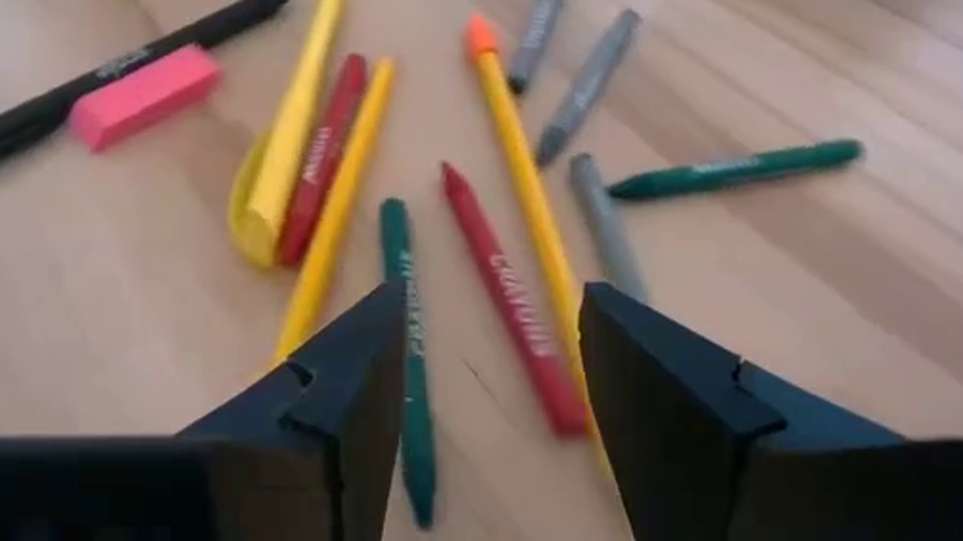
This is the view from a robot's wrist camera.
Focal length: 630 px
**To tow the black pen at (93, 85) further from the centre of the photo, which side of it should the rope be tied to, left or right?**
left

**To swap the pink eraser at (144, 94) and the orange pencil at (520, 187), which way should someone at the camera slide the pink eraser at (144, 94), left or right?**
right

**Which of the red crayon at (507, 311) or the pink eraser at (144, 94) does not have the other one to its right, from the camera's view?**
the red crayon

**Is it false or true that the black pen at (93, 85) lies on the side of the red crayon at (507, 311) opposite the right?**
true

